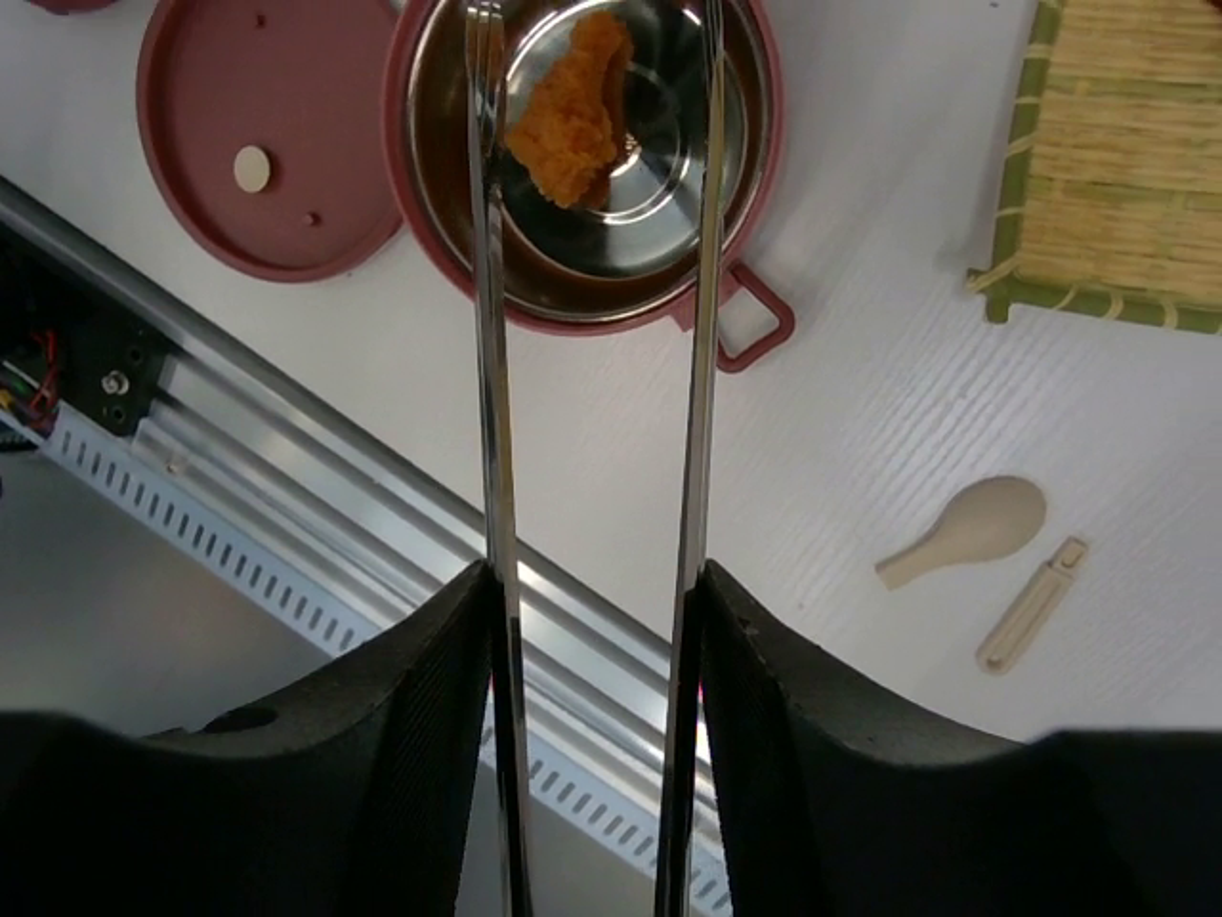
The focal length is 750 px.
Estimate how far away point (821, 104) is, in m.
0.29
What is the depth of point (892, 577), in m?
0.34
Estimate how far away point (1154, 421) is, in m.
0.30
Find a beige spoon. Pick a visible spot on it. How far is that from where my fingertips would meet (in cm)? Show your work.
Where the fingertips would meet: at (592, 566), depth ≈ 14.9 cm
Beige spoon: at (995, 516), depth ≈ 32.1 cm
Ahead = object depth − fingertip depth = 32.1 − 14.9 = 17.2 cm
Right of the fingertips ≈ 17.0 cm
Down from the fingertips ≈ 0.2 cm
Straight-line distance = √(ahead² + right² + down²) = √(17.2² + 17.0² + 0.2²) = 24.2 cm
